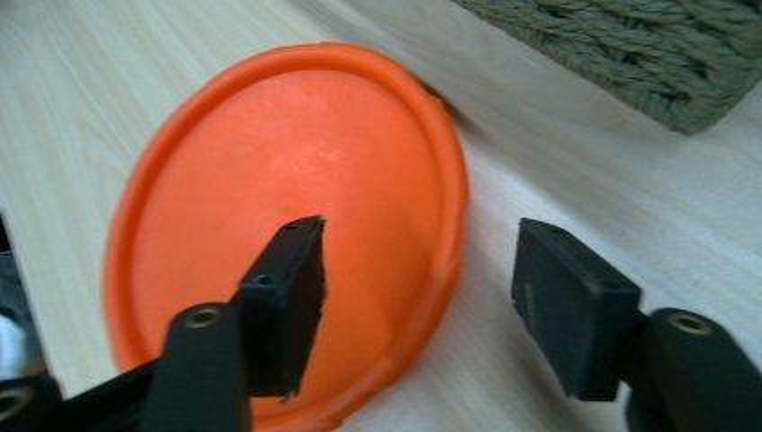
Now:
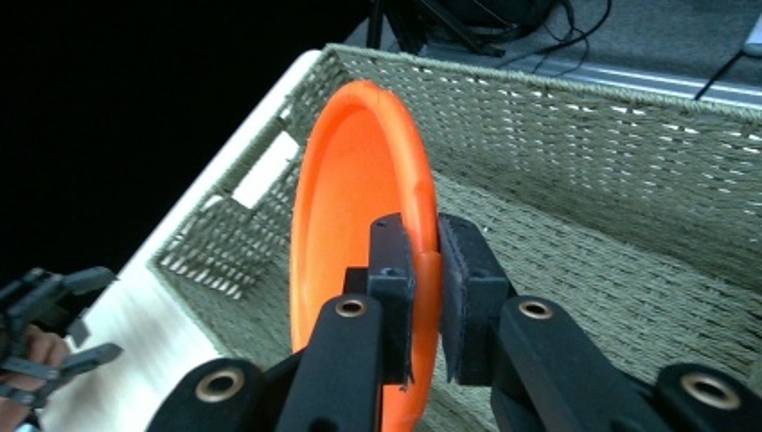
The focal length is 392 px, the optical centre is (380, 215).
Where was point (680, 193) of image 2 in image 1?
out of view
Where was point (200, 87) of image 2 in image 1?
out of view
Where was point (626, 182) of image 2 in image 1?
out of view
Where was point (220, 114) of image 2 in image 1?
out of view
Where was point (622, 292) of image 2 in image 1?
out of view
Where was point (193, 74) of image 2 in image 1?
out of view
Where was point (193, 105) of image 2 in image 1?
out of view
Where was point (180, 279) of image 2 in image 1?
out of view
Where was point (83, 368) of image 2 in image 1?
out of view
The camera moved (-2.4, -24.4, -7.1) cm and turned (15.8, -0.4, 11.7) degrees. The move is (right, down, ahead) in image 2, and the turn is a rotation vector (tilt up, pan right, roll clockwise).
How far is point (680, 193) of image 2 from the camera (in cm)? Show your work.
In image 1: out of view, so can't triangulate
Depth ≈ 25.4 cm
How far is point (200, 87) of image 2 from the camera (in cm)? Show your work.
In image 1: out of view, so can't triangulate
Depth ≈ 86.9 cm
